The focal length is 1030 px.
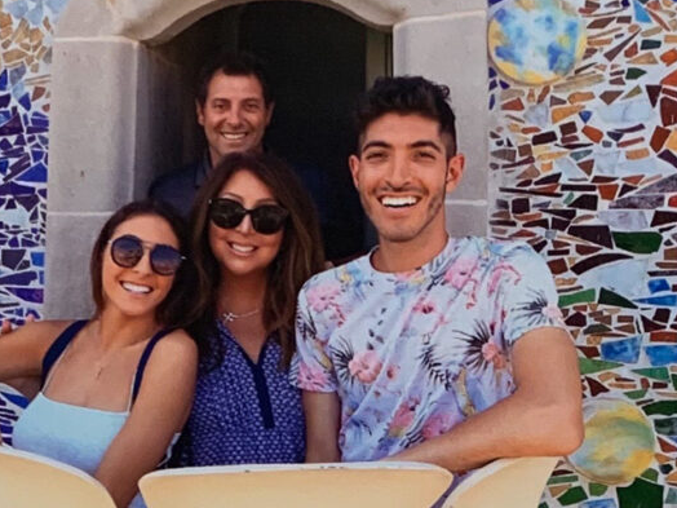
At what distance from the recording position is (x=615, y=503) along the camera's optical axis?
2.68m

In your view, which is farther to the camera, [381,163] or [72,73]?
[72,73]

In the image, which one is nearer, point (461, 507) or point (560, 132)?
point (461, 507)

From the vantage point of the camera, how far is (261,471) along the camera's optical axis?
51.8 inches

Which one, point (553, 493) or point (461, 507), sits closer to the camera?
point (461, 507)

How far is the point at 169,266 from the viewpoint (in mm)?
2007

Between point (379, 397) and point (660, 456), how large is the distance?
1.12 m

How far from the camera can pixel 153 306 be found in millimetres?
2032

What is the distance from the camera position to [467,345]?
71.1 inches

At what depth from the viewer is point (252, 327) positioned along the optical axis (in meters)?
2.11

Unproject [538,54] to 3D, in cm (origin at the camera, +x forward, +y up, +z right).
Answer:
(272, 53, 52)

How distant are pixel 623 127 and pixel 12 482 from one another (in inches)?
72.5

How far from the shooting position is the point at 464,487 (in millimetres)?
1437

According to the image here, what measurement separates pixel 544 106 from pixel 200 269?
3.68 feet

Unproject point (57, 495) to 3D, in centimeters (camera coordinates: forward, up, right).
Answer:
(144, -34, -39)

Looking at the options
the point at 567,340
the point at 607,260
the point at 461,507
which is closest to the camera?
the point at 461,507

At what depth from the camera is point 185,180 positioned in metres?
2.83

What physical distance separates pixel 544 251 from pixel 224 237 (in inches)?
38.9

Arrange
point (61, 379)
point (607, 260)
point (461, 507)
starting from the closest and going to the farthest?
point (461, 507), point (61, 379), point (607, 260)

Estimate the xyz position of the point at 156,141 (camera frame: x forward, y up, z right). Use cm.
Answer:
(321, 36, -57)

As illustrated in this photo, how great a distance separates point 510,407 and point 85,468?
0.77m

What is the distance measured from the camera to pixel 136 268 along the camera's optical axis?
78.9 inches

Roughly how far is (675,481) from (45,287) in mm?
1763
